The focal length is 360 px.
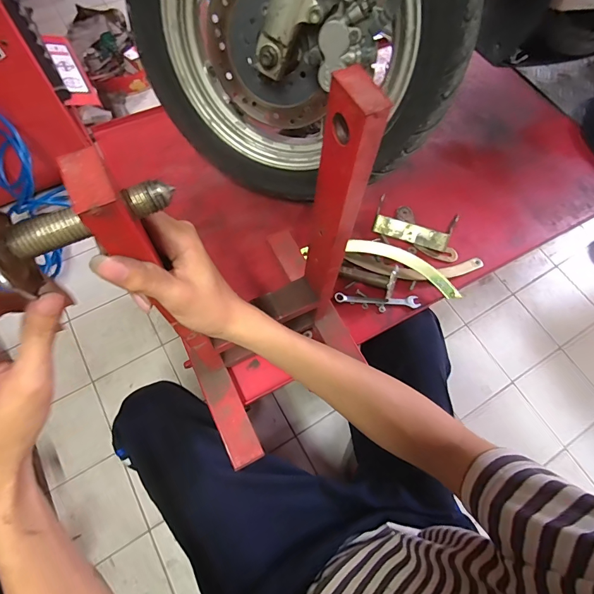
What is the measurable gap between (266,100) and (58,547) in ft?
1.70

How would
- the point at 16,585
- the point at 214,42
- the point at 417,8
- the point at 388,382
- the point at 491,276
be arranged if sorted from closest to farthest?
the point at 16,585
the point at 388,382
the point at 417,8
the point at 214,42
the point at 491,276

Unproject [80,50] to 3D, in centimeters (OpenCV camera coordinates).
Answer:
(-88.3, -100.6, 147.2)

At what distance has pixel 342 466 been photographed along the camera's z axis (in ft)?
3.02

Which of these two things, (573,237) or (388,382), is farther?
(573,237)

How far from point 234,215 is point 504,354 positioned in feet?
2.95

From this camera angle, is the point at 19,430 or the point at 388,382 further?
the point at 388,382

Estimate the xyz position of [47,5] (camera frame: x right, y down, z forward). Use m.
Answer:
(-1.185, -1.386, 1.716)

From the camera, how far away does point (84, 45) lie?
148.9 cm

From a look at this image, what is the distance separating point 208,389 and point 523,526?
356mm

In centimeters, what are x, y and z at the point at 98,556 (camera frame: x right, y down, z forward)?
(-45.2, 58.9, 82.0)

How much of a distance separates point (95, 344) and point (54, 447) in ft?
0.92

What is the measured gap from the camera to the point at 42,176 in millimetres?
1132

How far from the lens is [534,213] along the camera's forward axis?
0.66m

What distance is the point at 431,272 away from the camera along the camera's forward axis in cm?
56.5

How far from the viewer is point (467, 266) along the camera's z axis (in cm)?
61.5

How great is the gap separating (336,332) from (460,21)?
15.45 inches

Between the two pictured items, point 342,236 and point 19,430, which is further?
point 342,236

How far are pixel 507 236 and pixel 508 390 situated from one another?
1.947ft

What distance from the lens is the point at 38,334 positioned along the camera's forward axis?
208 millimetres

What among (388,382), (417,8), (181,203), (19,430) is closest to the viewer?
(19,430)

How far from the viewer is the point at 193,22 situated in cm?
49.6

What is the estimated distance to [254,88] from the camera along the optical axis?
1.587 feet
